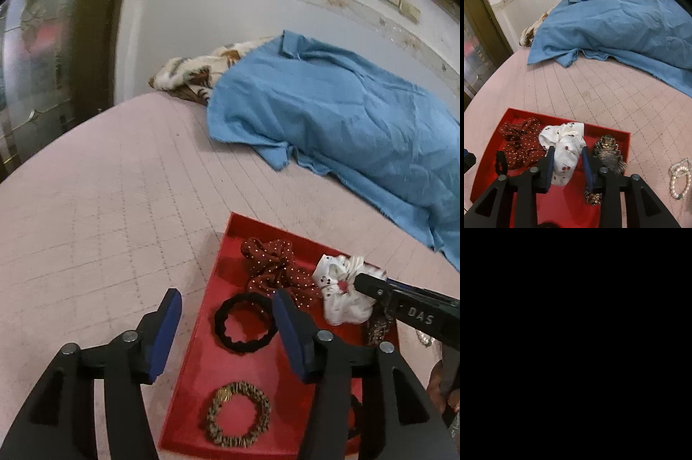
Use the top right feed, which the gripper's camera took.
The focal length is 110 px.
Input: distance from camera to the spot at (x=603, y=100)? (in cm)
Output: Approximately 22.3 centimeters.
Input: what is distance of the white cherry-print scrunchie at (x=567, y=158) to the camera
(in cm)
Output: I'd say 9.8 centimeters.
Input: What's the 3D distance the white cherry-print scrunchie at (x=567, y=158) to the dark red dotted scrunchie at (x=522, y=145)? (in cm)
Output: Estimated: 9.4 centimeters.
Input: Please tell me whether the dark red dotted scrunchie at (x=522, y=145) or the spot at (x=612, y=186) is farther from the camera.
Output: The dark red dotted scrunchie at (x=522, y=145) is further away.
